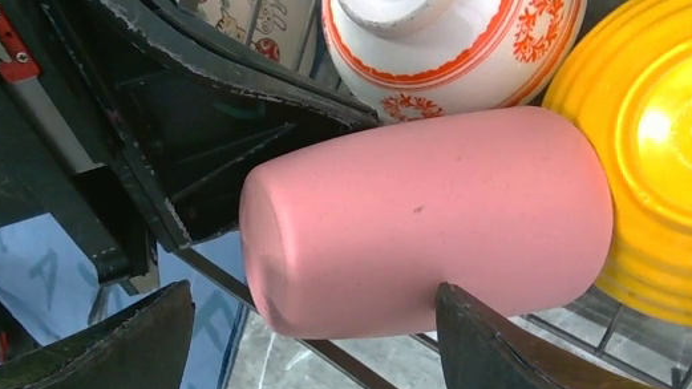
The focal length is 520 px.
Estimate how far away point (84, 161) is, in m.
0.134
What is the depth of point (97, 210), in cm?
14.8
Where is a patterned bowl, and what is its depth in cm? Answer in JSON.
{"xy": [454, 13], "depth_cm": 18.5}
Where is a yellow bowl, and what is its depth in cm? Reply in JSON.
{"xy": [652, 84], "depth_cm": 15.4}
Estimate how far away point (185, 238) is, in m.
0.173
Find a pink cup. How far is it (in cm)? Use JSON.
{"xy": [489, 203], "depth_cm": 15.1}
